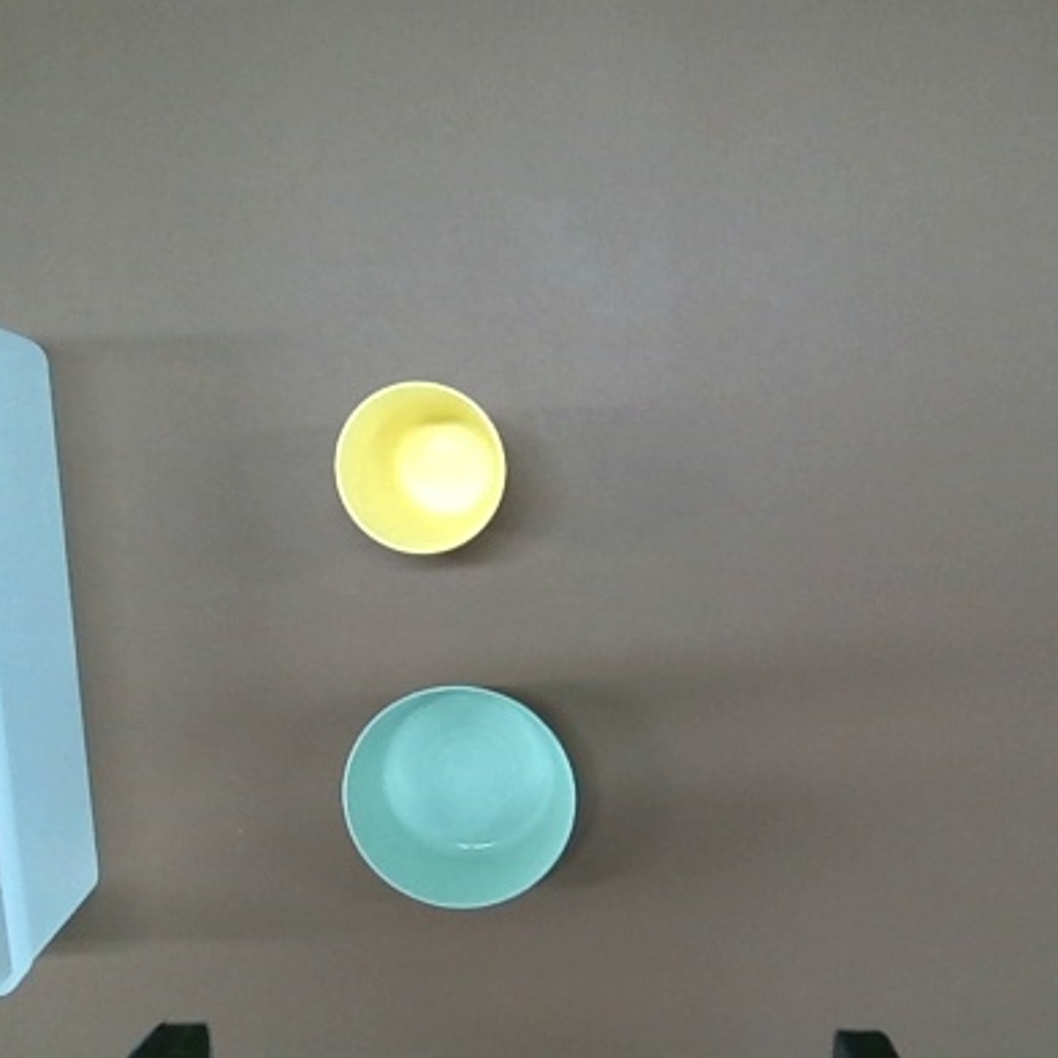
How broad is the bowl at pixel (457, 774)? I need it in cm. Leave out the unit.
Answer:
12.4
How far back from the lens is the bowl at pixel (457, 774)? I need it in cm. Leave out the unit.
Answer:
58.5
